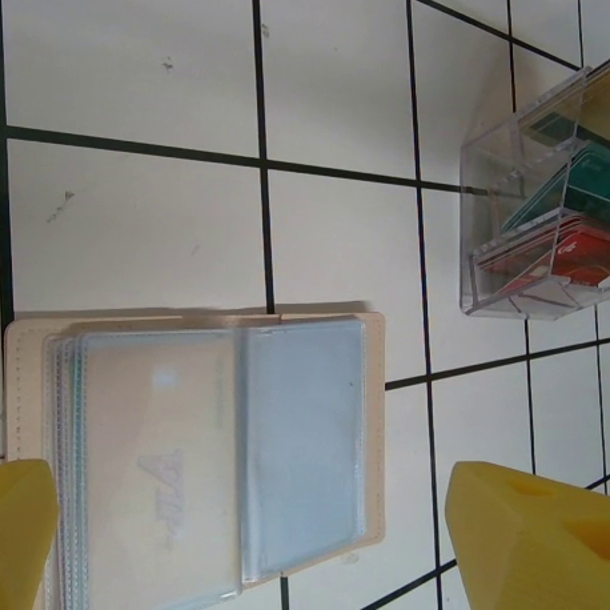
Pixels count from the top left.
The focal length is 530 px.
> Can u tell how long the light blue card is
Report lengths in centimetres.
That's around 9.7 centimetres.
